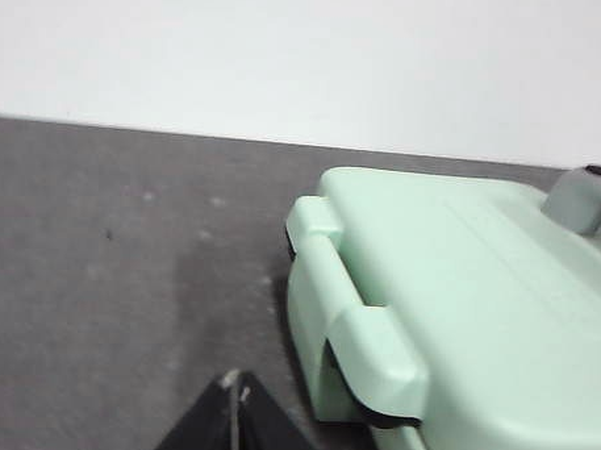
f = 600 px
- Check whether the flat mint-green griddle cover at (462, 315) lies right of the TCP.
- Yes.
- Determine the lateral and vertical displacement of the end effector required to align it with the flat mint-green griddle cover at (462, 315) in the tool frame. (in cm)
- Right 9.7 cm; down 4.5 cm.
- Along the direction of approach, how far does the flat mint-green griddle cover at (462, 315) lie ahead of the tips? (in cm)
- 12.6 cm.
